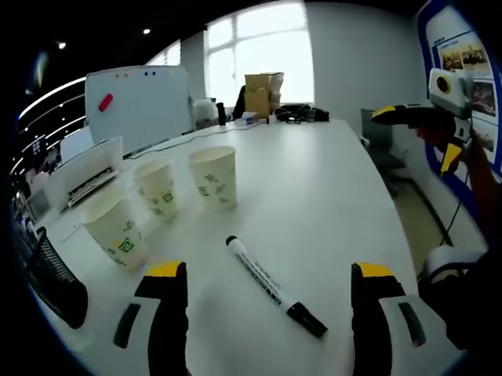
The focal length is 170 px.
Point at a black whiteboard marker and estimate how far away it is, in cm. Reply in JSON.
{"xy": [295, 309], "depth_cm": 9.6}
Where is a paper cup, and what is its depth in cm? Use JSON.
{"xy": [212, 164], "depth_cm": 19.2}
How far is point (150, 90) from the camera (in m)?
0.792
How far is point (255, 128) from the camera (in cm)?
99.8
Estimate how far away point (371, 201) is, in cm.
23.1
